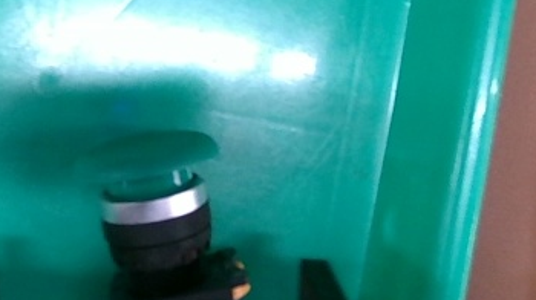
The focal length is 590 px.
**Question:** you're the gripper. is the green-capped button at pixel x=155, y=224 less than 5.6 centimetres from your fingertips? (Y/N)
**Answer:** Y.

